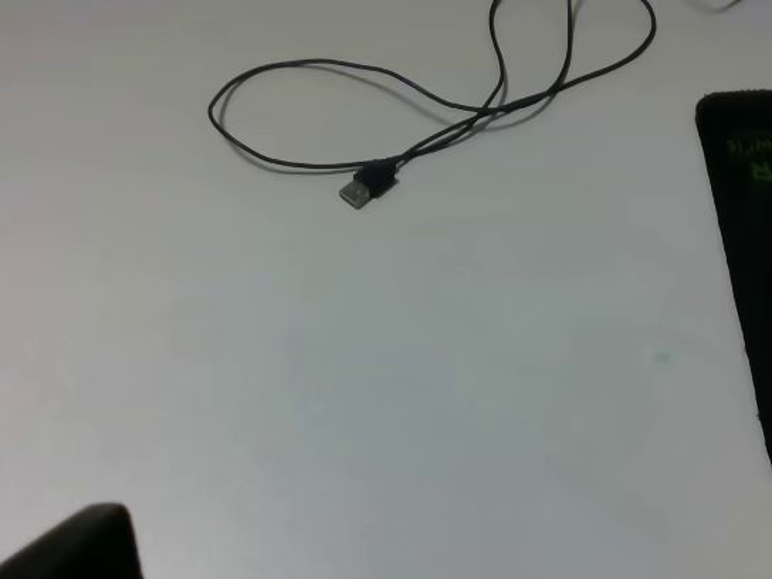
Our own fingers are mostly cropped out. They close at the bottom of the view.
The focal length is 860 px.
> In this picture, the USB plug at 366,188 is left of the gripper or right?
left
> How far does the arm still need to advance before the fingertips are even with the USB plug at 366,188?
351 millimetres
